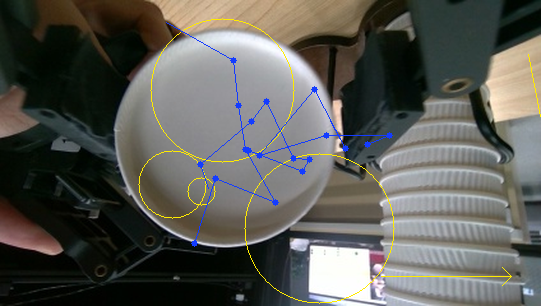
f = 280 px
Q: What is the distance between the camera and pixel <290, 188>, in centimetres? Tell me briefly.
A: Depth: 9.7 cm.
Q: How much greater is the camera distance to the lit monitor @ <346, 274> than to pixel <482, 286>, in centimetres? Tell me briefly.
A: 180.6 cm behind.
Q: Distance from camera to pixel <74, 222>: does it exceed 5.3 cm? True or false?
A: true
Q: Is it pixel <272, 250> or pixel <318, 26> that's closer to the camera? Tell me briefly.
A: Pixel <318, 26> is closer.
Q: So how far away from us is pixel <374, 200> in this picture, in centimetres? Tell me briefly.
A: Depth: 159.7 cm.
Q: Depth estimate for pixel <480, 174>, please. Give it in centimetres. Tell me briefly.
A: Its depth is about 17.0 cm.
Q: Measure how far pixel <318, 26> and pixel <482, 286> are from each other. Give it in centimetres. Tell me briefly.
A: That's roughly 23.4 cm.
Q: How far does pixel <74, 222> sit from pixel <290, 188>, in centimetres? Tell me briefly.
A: My estimate is 10.4 cm.
